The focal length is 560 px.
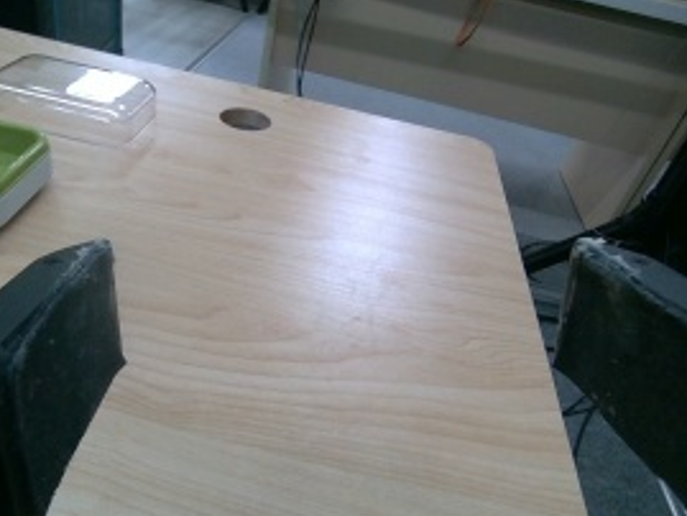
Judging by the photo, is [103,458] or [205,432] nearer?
[103,458]

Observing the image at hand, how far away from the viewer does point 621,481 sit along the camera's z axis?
3.802 ft

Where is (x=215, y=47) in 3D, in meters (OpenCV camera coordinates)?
(-0.644, -1.061, 2.741)

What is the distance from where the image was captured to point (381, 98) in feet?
5.468

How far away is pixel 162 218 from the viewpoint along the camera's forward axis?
1.234ft

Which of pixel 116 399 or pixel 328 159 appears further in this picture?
pixel 328 159

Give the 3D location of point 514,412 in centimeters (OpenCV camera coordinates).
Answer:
(9.1, 8.3, 30.5)

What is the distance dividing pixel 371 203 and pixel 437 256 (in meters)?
0.076

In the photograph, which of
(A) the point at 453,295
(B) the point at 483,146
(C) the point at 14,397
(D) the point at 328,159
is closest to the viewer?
(C) the point at 14,397

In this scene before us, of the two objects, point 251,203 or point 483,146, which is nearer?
point 251,203

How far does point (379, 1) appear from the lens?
4.762 feet

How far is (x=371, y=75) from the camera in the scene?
61.91 inches

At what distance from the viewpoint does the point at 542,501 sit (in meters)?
0.264

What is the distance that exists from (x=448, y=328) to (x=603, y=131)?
1446 millimetres

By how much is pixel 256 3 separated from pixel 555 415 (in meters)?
3.708

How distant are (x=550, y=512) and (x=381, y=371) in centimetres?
10.3

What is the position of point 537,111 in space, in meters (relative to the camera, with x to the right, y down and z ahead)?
(0.535, -0.408, 1.569)

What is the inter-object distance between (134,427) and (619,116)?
161.3 centimetres

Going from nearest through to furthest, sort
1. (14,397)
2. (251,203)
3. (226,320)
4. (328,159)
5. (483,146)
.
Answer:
(14,397)
(226,320)
(251,203)
(328,159)
(483,146)

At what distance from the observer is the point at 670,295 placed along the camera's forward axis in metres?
0.081

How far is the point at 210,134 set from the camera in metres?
0.489

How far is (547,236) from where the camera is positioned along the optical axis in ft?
5.986

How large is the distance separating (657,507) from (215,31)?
2.813 meters
